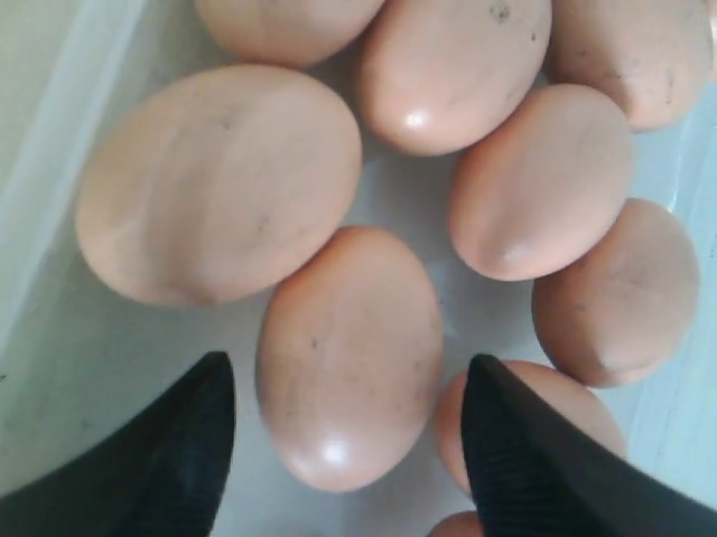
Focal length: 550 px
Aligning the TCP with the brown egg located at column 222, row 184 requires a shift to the left.
